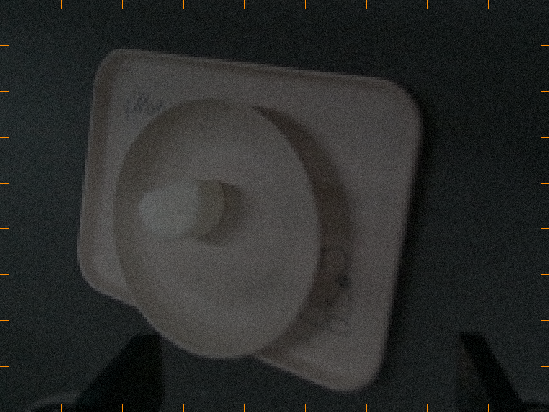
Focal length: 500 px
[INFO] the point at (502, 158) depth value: 30 centimeters
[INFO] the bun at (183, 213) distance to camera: 38 centimeters
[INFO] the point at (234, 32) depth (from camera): 40 centimeters
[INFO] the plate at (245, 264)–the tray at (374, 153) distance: 14 centimeters
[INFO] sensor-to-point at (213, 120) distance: 41 centimeters
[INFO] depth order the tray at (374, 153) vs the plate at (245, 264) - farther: the plate
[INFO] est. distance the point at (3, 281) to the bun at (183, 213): 31 centimeters
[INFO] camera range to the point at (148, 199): 39 centimeters
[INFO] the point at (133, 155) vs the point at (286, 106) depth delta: 6 centimeters
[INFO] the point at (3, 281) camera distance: 58 centimeters
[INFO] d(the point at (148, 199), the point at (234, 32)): 15 centimeters
